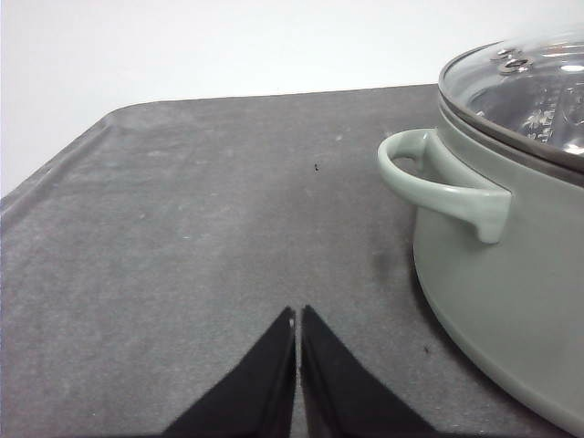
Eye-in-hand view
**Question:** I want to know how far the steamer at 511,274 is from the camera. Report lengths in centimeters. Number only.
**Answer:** 17.7

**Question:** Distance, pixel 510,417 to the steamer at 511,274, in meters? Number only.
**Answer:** 0.092

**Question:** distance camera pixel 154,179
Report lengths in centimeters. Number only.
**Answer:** 48.4

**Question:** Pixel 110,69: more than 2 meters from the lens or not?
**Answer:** no

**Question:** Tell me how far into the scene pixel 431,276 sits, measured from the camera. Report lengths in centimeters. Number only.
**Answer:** 25.1

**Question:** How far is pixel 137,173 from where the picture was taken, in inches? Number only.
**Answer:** 19.7

